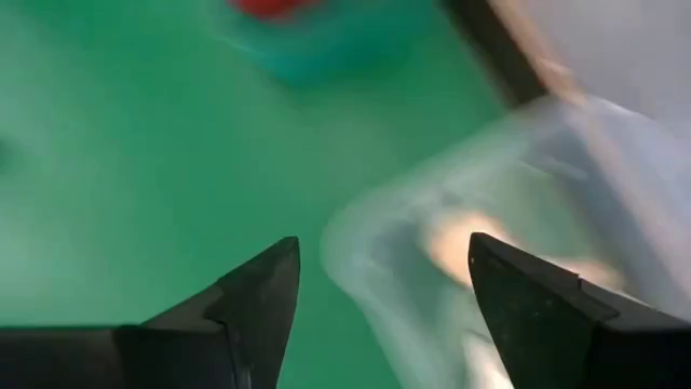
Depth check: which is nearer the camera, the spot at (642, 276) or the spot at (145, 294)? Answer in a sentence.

The spot at (642, 276) sits closer.

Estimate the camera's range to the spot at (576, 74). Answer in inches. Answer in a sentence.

It's 8.9 inches away.

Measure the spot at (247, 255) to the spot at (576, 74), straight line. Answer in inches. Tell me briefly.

Somewhere around 9.8 inches.

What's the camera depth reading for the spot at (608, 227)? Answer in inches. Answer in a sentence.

I'd say 8.3 inches.

